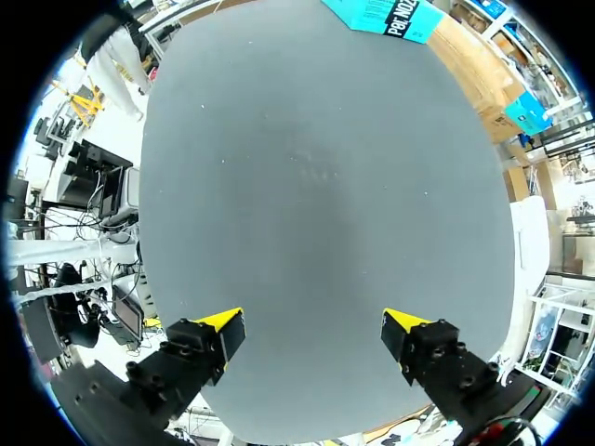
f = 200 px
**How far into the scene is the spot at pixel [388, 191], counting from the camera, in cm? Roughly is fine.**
Maybe 24 centimetres.

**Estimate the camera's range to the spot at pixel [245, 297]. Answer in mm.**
Approximately 225 millimetres.

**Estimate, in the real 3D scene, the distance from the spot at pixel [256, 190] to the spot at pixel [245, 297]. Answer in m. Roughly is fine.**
About 0.13 metres.

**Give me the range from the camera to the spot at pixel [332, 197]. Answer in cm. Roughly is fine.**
It's 23 centimetres away.

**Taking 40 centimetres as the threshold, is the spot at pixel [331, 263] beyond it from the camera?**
nope

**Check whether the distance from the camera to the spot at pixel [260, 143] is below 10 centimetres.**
nope

